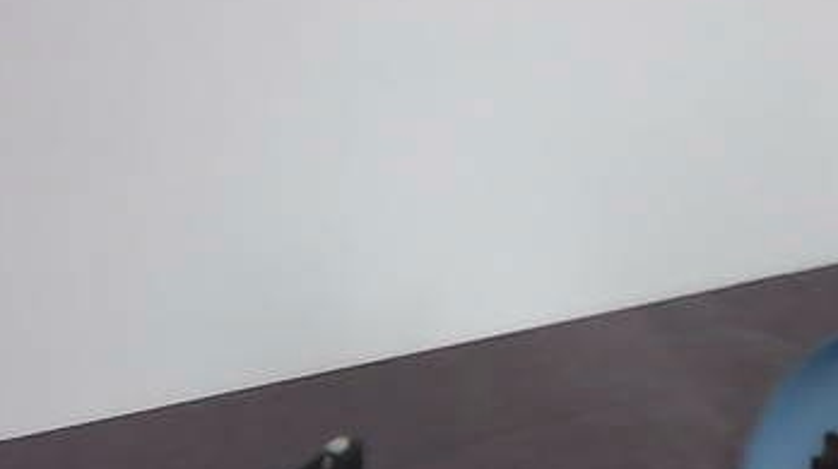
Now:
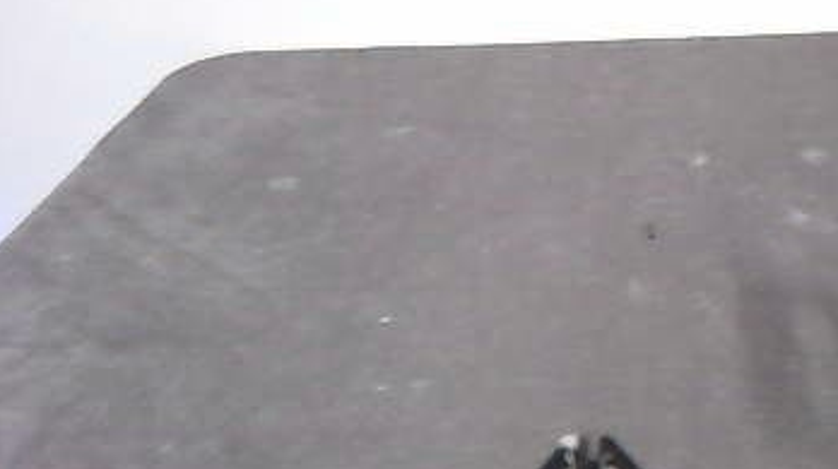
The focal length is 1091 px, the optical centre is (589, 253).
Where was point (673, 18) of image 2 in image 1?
[248, 372]
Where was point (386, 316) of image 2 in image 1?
out of view
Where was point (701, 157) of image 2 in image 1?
out of view
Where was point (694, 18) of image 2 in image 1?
[267, 369]
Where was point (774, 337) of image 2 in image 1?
out of view
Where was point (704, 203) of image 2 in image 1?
out of view
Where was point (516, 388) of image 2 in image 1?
out of view
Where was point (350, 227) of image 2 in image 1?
out of view
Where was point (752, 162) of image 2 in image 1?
out of view
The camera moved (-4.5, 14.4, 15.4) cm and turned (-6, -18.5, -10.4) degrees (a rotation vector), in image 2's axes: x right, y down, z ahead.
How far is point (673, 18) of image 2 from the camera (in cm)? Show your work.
Same point in image 1: (248, 372)
Lens distortion: small
Without the rotation = (248, 372) rotated by (6, 18.5, 10.4) degrees = (605, 225)
Disparity in y = 225 - 18 = 207 px
Pixels from centre = 225 - 253 = -28 px
Depth = (focal length * move down - pixels from centre * move ahead) / disparity = (1091 * 14.4 - (-28) * 15.4) / 207 = (15710.4 - (-431.2)) / 207 = 16141.6 / 207 = 78.0 cm
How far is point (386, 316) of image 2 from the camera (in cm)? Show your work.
Same point in image 1: out of view, so can't triangulate
Estimated depth: about 49.6 cm
